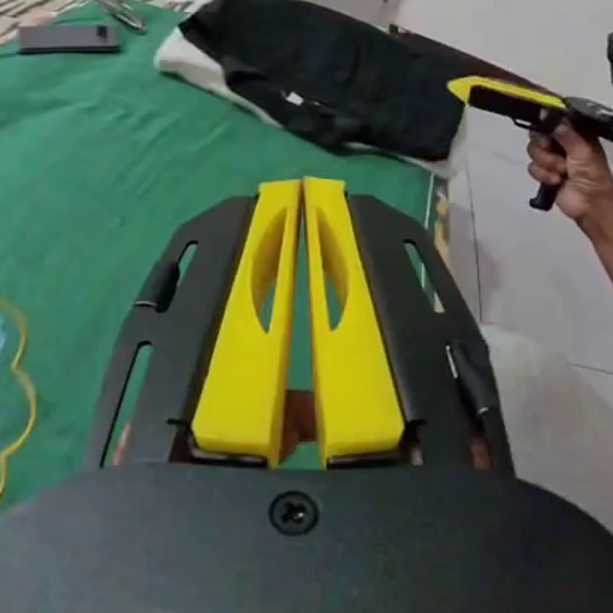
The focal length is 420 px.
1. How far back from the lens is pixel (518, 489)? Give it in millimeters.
56
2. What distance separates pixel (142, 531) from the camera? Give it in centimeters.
5.2
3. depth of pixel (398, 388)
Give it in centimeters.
7.6
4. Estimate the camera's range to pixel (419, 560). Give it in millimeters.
51
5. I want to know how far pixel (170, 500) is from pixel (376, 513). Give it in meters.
0.028
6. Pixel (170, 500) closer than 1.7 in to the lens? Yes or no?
no
